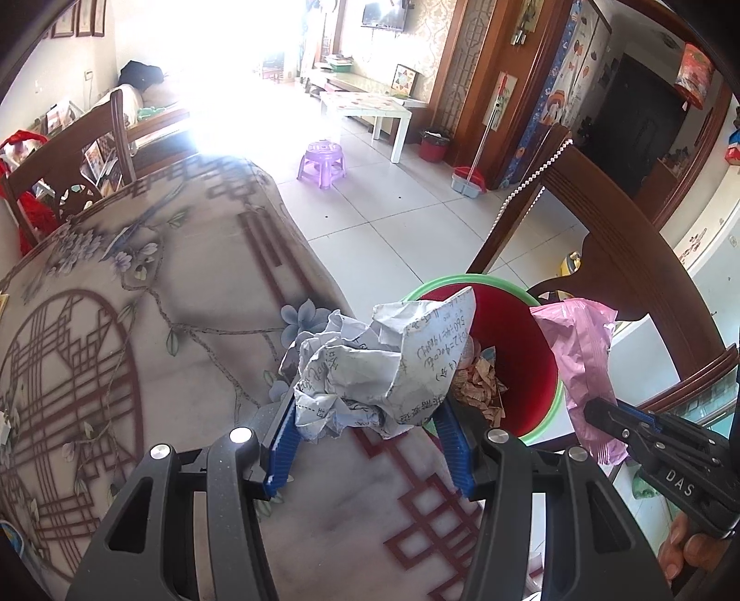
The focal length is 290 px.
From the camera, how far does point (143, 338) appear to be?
241 millimetres

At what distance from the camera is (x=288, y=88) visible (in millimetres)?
3043

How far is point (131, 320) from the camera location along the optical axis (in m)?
0.249

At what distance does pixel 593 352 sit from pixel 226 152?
64.1 cm

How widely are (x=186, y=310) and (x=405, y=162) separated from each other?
211.2cm

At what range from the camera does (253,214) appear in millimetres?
363

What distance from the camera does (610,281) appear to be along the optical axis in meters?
0.281

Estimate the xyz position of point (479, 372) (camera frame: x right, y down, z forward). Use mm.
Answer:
(149, 83, 362)

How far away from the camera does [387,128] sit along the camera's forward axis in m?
2.094

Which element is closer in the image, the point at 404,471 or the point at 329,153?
the point at 404,471

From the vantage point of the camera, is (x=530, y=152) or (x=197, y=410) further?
(x=530, y=152)

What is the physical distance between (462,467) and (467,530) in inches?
7.82

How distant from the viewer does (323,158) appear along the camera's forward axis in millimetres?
1532

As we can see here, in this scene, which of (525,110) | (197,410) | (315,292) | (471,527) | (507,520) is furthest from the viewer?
(525,110)

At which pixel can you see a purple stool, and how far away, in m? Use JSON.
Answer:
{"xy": [322, 160], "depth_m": 1.541}

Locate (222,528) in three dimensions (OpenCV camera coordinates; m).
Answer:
(-0.030, 0.044, 0.039)

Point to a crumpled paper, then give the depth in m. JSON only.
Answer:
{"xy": [370, 370], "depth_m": 0.090}

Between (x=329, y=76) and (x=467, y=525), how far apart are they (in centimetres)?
359.1

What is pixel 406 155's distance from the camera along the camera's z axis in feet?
6.761
